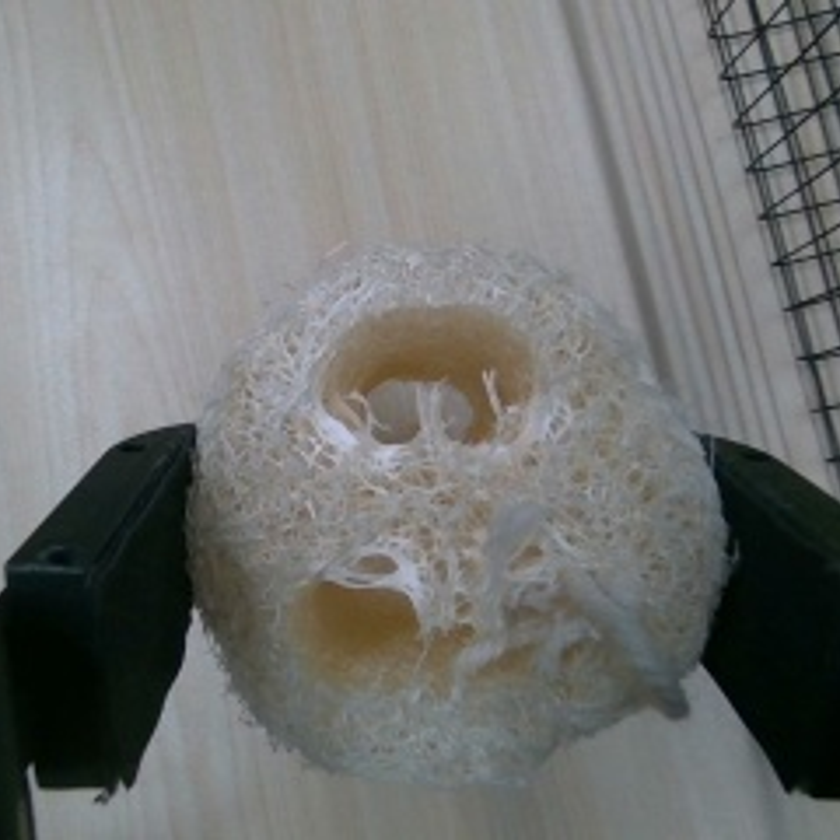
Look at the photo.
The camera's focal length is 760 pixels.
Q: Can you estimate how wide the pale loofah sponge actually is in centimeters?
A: 5.3
